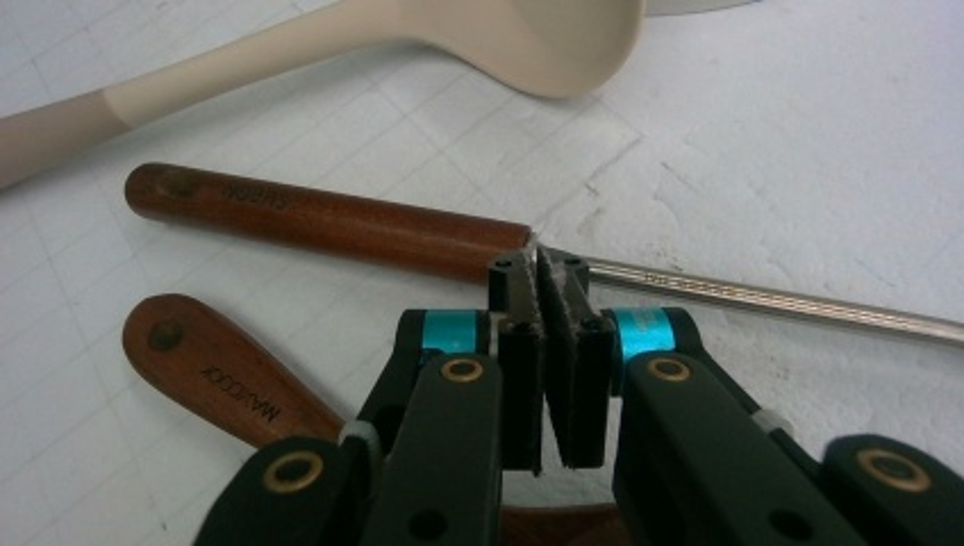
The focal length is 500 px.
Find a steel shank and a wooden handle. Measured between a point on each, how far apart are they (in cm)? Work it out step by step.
Steel shank: at (774, 299), depth ≈ 12.3 cm
Wooden handle: at (330, 224), depth ≈ 13.4 cm
Gap across the image ≈ 11.6 cm
Depth gap = 13.4 − 12.3 = 1.1 cm
Distance = √(gap across the image² + depth gap²) = √(11.6² + 1.1²) = 11.7 cm
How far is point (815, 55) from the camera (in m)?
0.15
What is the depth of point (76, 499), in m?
0.13
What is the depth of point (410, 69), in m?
0.17
